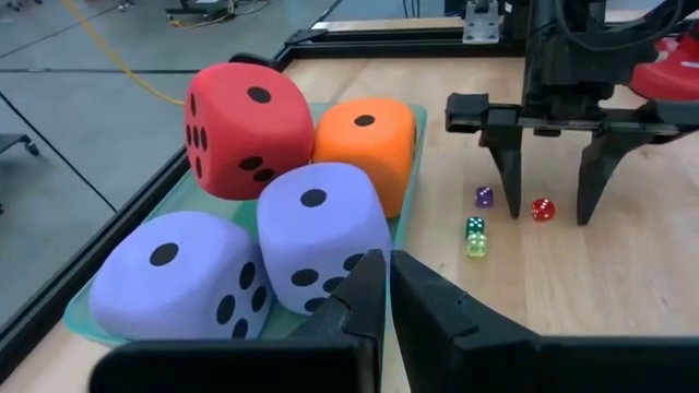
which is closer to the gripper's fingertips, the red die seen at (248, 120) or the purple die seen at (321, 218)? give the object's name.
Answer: The purple die
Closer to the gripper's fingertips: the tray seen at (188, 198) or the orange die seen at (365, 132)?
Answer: The orange die
